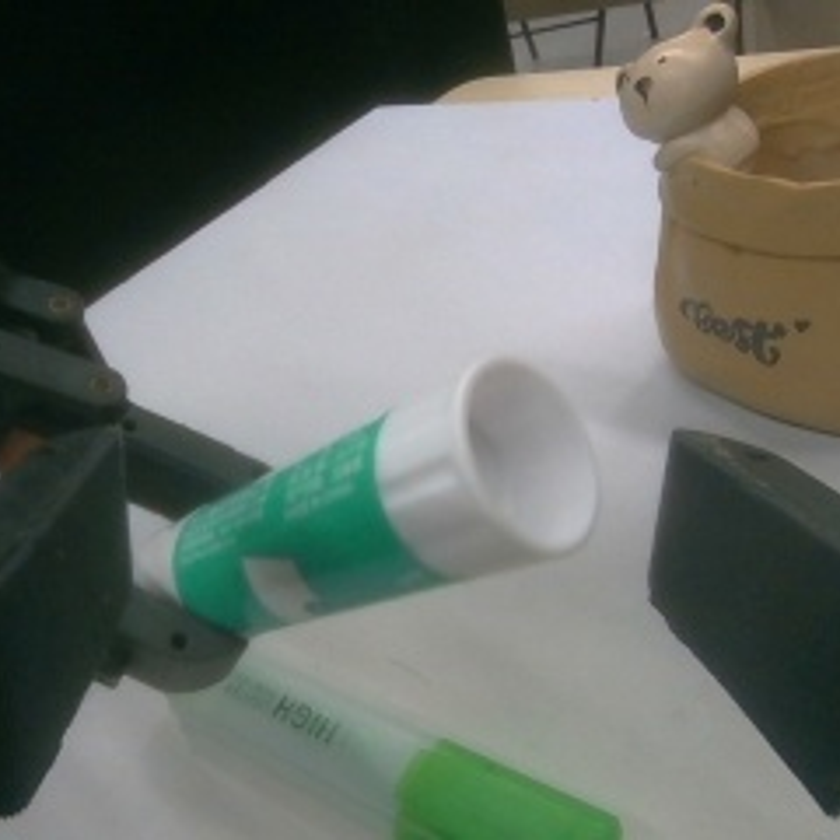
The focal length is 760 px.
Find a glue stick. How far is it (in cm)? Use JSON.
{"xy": [449, 495], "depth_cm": 8.6}
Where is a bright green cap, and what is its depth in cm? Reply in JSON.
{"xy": [467, 799], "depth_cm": 15.5}
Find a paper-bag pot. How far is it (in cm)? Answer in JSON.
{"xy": [834, 253], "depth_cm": 17.0}
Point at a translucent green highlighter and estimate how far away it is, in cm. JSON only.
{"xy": [411, 782], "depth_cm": 16.2}
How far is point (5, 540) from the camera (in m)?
0.069
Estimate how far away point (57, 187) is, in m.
0.881
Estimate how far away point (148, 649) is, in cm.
12.9
